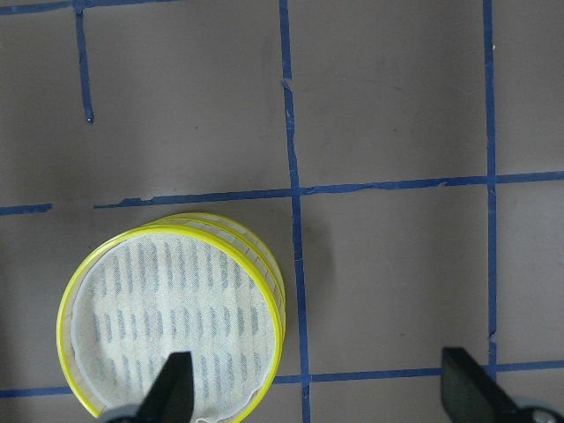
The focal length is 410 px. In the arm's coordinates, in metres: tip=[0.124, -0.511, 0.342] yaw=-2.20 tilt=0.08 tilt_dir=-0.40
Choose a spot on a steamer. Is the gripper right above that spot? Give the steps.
Steamer: at (166, 318)
Spot straight below the gripper: (299, 248)
Error right in the picture ≈ -0.140 m
Error up in the picture ≈ -0.060 m
Picture right, in the arm's axes = (cos(yaw), sin(yaw)) = (cos(-2.20), sin(-2.20)) = (-0.589, -0.808)
Picture up, in the arm's axes = (-sin(yaw), cos(yaw)) = (0.808, -0.589)
Move = error right × picture right + error up × picture up = -0.140 × (-0.589, -0.808) + (-0.060) × (0.808, -0.589) = (0.034, 0.148) m
Goal = tip + move = (0.124, -0.511) + (0.034, 0.148) = (0.158, -0.363) m
Distance to move = √(0.034² + 0.148²) = 0.152 m
Lined up (within 0.02 m)? 0.152 ≥ 0.02, so no
